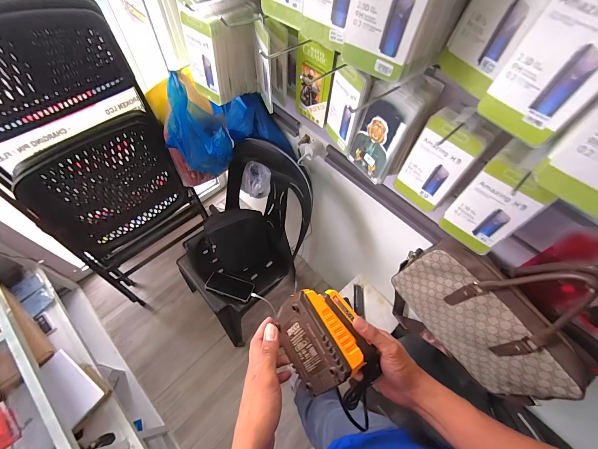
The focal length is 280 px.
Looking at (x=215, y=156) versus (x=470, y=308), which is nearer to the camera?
(x=470, y=308)

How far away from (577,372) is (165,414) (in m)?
1.312

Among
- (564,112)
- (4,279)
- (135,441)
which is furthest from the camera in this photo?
(4,279)

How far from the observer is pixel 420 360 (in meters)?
0.884

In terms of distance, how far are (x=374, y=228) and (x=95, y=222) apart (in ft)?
3.189

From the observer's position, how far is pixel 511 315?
1.721 ft

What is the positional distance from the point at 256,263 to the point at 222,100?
0.611 metres

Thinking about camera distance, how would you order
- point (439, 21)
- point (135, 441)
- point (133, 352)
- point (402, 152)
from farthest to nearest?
point (133, 352) > point (135, 441) > point (402, 152) > point (439, 21)

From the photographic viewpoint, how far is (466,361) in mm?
675

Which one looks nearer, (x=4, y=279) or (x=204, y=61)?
(x=204, y=61)

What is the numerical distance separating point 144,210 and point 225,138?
0.498m

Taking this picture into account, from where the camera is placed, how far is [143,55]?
3.886ft

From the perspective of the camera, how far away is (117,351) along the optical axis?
3.936ft

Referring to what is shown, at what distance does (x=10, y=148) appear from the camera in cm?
90.1

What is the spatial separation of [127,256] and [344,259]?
991mm

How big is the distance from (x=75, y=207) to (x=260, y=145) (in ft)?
2.123

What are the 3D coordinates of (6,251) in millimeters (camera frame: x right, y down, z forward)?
(-1070, 99, 1025)

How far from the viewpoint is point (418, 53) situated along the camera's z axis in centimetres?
36.5

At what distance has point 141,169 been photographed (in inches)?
41.39

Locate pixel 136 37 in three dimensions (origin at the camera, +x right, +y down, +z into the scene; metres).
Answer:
(-0.681, -0.782, 1.175)

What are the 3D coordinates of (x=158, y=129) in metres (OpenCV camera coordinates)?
(-0.519, -0.349, 1.031)

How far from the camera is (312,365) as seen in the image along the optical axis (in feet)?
1.282

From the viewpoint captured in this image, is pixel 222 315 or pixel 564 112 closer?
pixel 564 112
